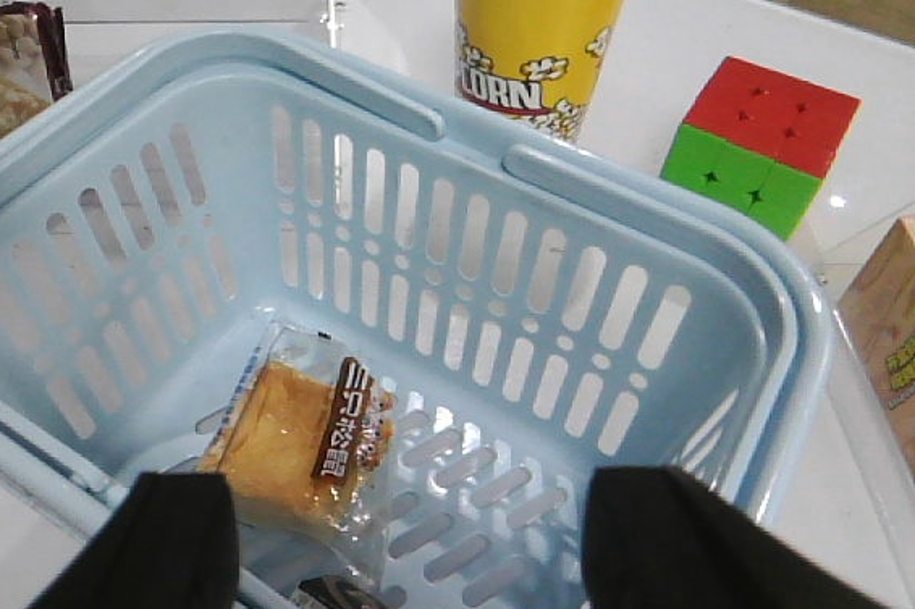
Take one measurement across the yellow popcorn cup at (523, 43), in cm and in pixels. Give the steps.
Physical size ≈ 9.2 cm
Opposite edges: (458, 43), (608, 43)
Apparent size = 608 - 458 = 150 px
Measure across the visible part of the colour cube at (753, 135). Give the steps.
Physical size ≈ 8.6 cm
Opposite edges: (694, 105), (827, 172)
Apparent size = √((827 - 694)² + (172 - 105)²) = 149 px
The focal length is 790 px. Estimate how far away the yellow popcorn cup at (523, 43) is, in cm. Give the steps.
Depth = focal length × physical size / apparent size = 790 × 9.2 / 150 = 48.5 cm
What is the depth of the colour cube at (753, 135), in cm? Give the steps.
Depth = focal length × physical size / apparent size = 790 × 8.6 / 149 = 45.6 cm
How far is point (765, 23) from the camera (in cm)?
71.7
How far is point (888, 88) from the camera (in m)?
0.663
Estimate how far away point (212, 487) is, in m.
0.105
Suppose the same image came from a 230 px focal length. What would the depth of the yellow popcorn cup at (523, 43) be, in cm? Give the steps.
Depth = focal length × physical size / apparent size = 230 × 9.2 / 150 = 14.1 cm
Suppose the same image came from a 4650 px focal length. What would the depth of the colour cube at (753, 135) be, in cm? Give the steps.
Depth = focal length × physical size / apparent size = 4650 × 8.6 / 149 = 268.4 cm
